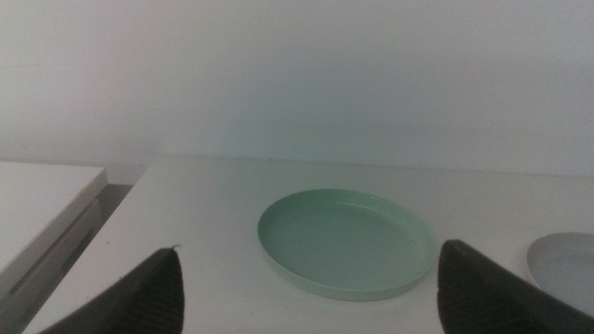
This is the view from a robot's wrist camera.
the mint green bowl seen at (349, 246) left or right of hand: Right.
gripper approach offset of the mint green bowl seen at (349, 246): 12 in.
